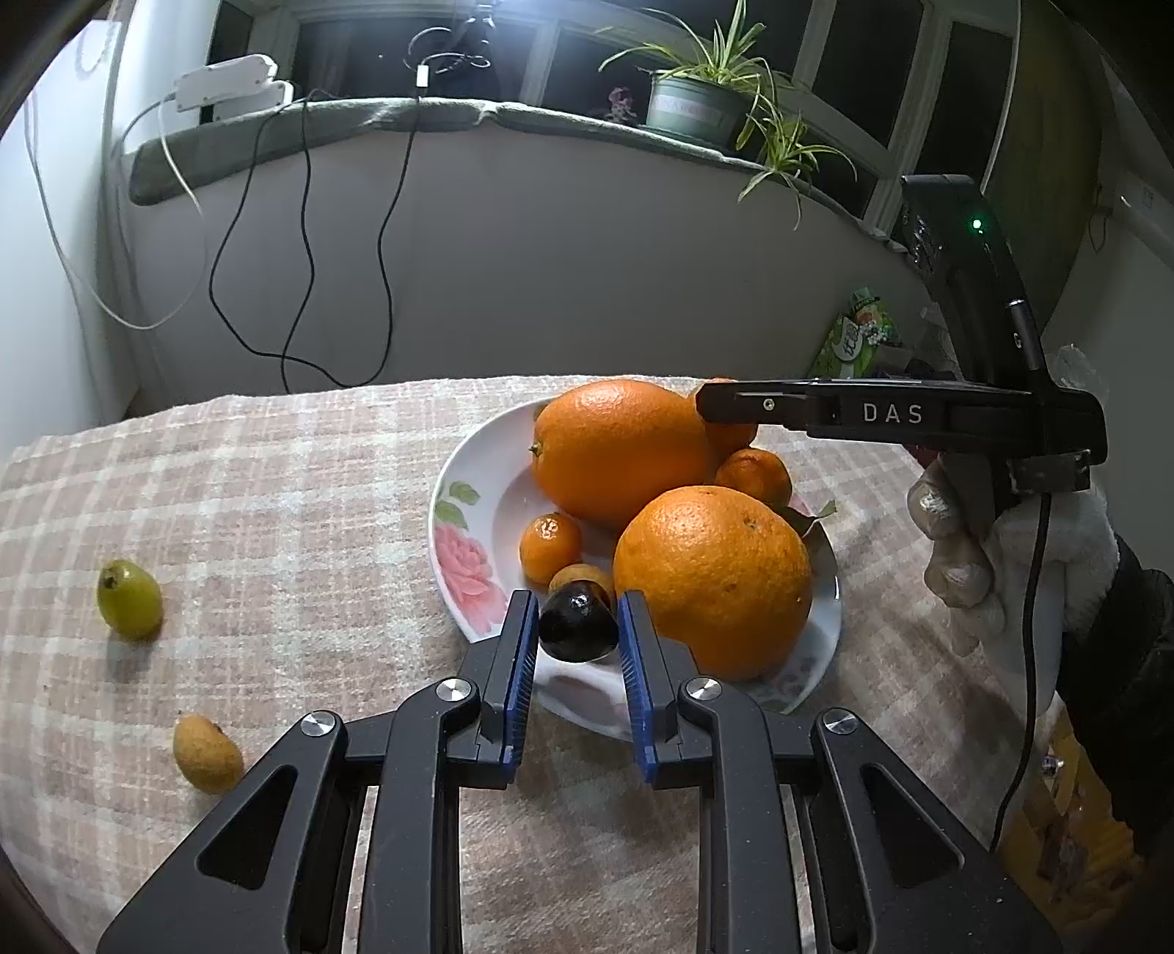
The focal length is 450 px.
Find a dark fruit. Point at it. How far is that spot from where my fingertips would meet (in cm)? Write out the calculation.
Where the fingertips would meet: pixel (578, 605), depth: about 13.1 cm
Dark fruit: pixel (577, 624), depth: about 11.7 cm
Ahead = object depth - fingertip depth = 11.7 - 13.1 = -1.4 cm
Right of the fingertips: about 0.0 cm
Down from the fingertips: about 0.2 cm
Distance = sqrt(ahead^2 + right^2 + down^2) = sqrt((-1.4)^2 + 0.0^2 + 0.2^2) = 1.4 cm
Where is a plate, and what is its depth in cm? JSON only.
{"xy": [486, 494], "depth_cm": 18.6}
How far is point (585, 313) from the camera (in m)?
0.591
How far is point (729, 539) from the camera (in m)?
0.132
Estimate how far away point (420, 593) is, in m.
0.172
